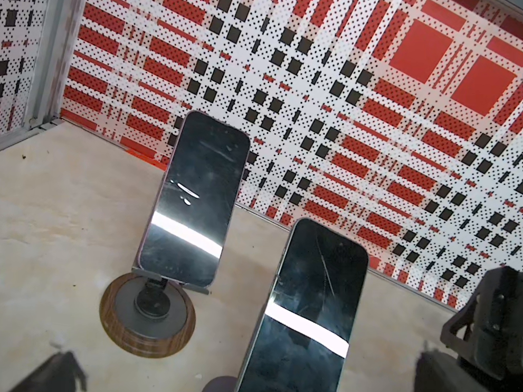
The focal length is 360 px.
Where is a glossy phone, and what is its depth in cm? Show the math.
Pixel: (288, 377)
Opposite edges: (260, 318), (348, 348)
Apparent span = √((348 - 260)² + (348 - 318)²) = 93 px
Actual span ≈ 7.2 cm
Depth = focal length × actual span / apparent span = 360 × 7.2 / 93 = 27.9 cm
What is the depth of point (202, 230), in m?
0.328
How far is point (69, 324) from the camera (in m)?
0.309
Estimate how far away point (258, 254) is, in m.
0.527
